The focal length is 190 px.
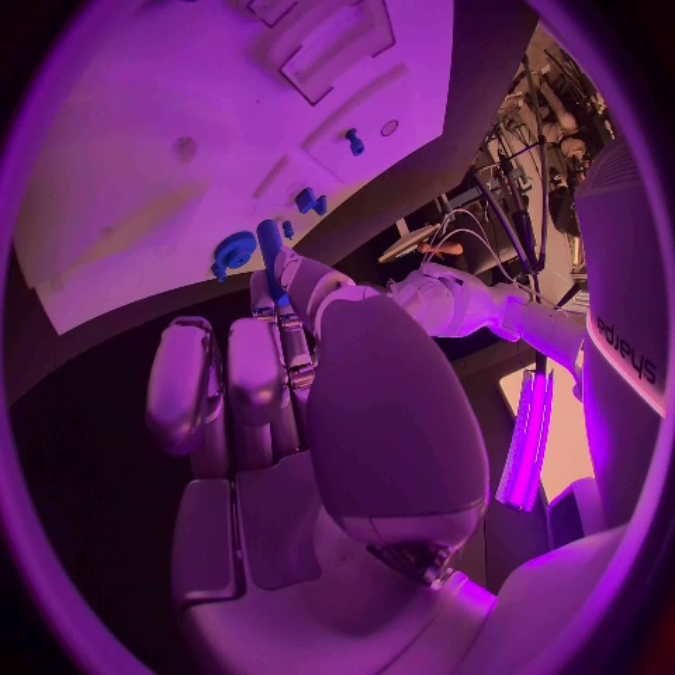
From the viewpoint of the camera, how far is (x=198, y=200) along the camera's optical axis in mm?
130

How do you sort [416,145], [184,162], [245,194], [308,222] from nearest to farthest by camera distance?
[184,162], [245,194], [416,145], [308,222]

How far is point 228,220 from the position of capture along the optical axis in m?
0.183

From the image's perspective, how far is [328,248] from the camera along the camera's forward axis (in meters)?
0.522

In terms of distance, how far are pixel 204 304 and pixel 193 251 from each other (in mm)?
205

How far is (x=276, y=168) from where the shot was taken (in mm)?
155

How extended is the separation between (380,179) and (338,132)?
0.170 metres

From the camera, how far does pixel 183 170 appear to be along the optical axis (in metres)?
0.094

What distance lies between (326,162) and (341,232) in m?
0.289

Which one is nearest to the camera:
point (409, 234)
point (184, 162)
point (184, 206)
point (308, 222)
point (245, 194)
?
point (184, 162)

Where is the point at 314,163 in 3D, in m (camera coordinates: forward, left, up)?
(0.174, 0.020, 0.151)

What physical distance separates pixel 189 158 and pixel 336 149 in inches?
5.60

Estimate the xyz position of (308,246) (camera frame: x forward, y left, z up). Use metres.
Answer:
(0.424, 0.055, 0.168)

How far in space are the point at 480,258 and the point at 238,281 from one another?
1.573 meters

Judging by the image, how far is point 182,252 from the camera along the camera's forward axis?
171mm

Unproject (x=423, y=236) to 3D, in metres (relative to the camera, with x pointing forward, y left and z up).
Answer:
(1.380, -0.757, 0.658)

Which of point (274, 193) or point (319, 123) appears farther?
point (274, 193)

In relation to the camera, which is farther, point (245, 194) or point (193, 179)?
point (245, 194)

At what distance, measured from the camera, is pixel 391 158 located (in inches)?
8.73

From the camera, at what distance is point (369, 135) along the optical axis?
0.158 m

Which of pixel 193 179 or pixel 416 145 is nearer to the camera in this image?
pixel 193 179

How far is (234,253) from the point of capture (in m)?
0.231

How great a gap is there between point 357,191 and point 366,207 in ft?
0.312
